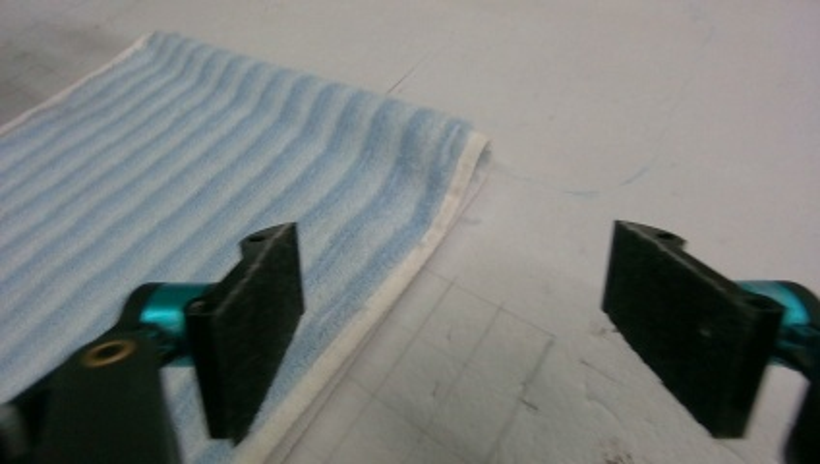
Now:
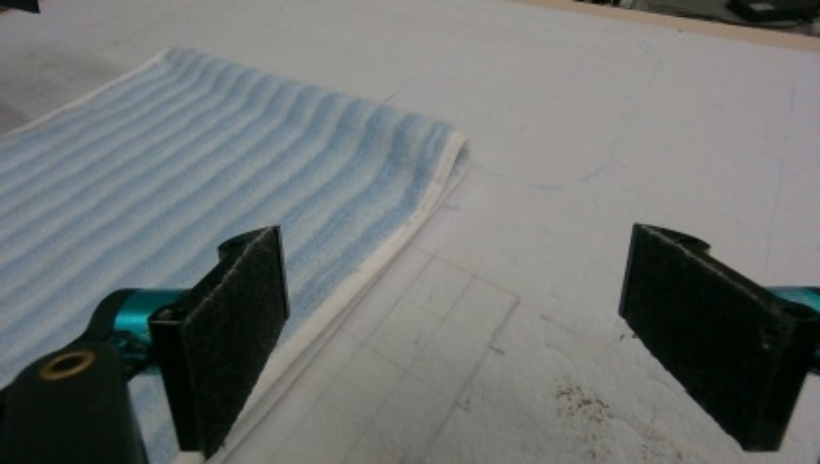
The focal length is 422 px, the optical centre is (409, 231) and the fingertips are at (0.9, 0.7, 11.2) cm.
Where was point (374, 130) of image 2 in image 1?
[379, 129]
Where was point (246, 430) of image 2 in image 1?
out of view
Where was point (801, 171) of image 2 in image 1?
out of view
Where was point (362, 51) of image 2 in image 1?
[364, 29]
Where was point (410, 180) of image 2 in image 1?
[423, 191]
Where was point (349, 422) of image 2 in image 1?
out of view
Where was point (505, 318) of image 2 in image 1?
[538, 363]
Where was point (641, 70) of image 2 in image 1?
[690, 41]
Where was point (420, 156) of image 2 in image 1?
[433, 161]
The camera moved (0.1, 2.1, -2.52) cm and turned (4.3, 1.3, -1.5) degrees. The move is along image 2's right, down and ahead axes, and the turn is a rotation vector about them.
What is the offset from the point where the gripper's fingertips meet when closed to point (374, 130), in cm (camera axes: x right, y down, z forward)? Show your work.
Same point in image 1: (379, 129)
Lens distortion: small
With the camera's turn undone = (379, 129) rotated by (-4.3, -1.3, 1.5) degrees = (372, 161)
Shift in y = 161 - 130 = 31 px
Pixels from centre = 161 - 231 = -70 px
Depth = (focal length × move down - pixels from centre × move ahead) / shift = (422 × 2.1 - (-70) × (-2.52)) / 31 = (886.2 - 176.4) / 31 = 709.8 / 31 = 22.9 cm
Right of the camera = (x - centre x) × depth / focal length = (374 - 409) × 22.9 / 422 = -1.9 cm
Down from the camera = (y - centre y) × depth / focal length = (130 - 231) × 22.9 / 422 = -5.5 cm
From the fingertips = (right, down, depth) - fingertips = (-1.9, -5.5, 22.9) - (0.9, 0.7, 11.2) = (-2.8, -6.2, 11.7) cm
Is that point where the fingertips would close? no
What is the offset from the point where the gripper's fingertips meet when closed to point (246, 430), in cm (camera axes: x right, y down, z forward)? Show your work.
Same point in image 1: out of view, so can't triangulate
Estimated depth ≈ 13.6 cm
Right of the camera = (x - centre x) × depth / focal length = (246 - 409) × 13.6 / 422 = -5.3 cm
Down from the camera = (y - centre y) × depth / focal length = (430 - 231) × 13.6 / 422 = 6.4 cm
From the fingertips = (right, down, depth) - fingertips = (-5.3, 6.4, 13.6) - (0.9, 0.7, 11.2) = (-6.2, 5.7, 2.4) cm
Is that point where the fingertips would close? no
